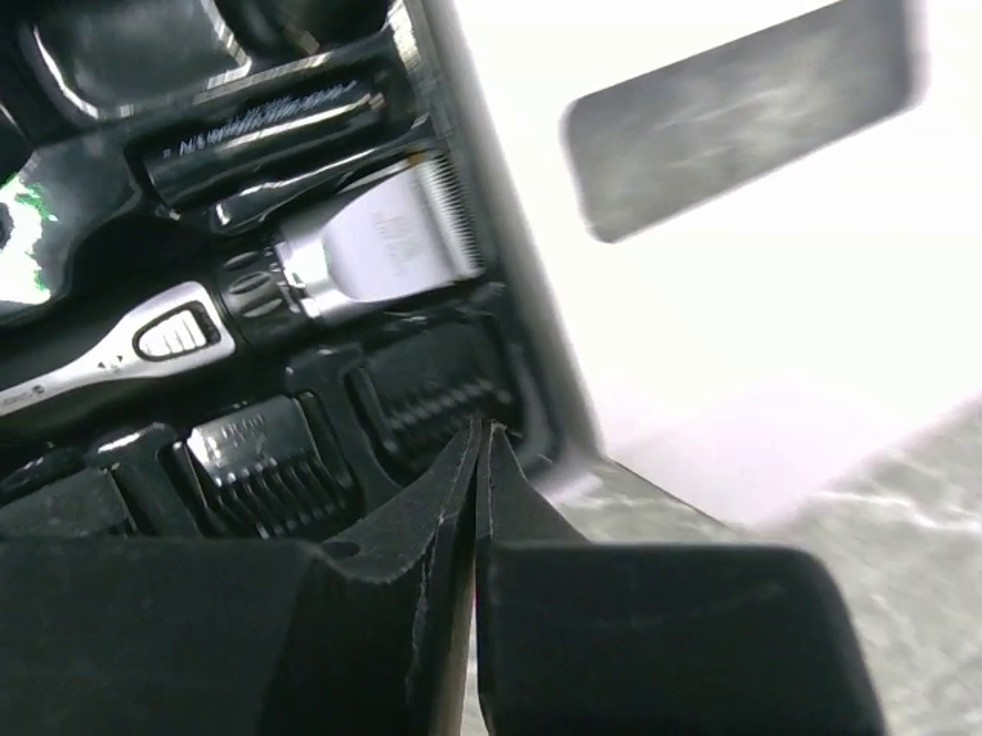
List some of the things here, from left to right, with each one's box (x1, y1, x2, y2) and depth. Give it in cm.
1. silver hair clipper: [0, 155, 483, 439], 19.3 cm
2. black plastic tray: [0, 3, 560, 538], 19.8 cm
3. black cylindrical battery: [144, 78, 387, 207], 16.5 cm
4. black clipper comb: [178, 396, 362, 541], 19.4 cm
5. black clipper comb: [350, 322, 522, 485], 20.1 cm

